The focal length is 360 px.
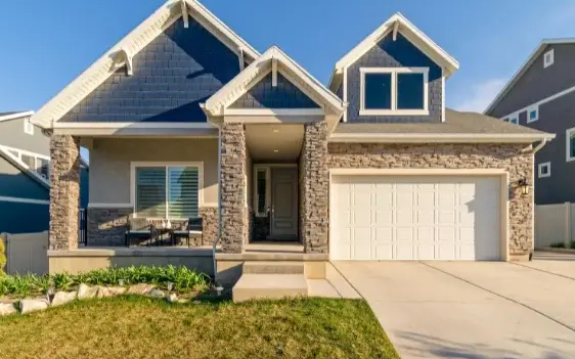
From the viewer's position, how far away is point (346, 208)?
1001 cm

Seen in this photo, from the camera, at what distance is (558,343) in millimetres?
4150

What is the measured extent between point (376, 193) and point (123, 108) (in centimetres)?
683

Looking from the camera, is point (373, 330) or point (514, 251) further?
point (514, 251)

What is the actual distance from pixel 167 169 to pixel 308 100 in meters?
4.91

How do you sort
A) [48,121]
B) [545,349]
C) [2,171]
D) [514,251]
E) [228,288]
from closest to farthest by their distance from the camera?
[545,349], [228,288], [48,121], [514,251], [2,171]

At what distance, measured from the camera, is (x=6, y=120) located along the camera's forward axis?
1724cm

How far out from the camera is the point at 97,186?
998cm

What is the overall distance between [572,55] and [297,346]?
17426 millimetres

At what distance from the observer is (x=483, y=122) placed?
11.2m

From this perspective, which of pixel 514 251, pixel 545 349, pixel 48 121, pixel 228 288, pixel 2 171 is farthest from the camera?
pixel 2 171

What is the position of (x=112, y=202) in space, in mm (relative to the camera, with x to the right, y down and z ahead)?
(-4810, 618, 9950)

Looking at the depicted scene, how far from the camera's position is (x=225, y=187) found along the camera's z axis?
7.30 meters

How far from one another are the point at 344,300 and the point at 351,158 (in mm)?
5097

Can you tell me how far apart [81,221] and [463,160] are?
38.5ft

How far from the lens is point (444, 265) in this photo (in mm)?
9144

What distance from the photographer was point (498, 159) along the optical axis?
9876 mm

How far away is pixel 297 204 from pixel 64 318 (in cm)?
828

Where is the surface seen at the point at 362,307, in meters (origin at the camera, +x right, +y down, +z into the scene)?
(1.11, 1.89, 5.26)

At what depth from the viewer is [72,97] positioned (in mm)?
8393

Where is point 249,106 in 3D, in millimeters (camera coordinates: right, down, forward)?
(-777, -1479, 7332)

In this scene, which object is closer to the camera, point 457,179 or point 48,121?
point 48,121

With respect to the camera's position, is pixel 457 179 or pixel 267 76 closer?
pixel 267 76
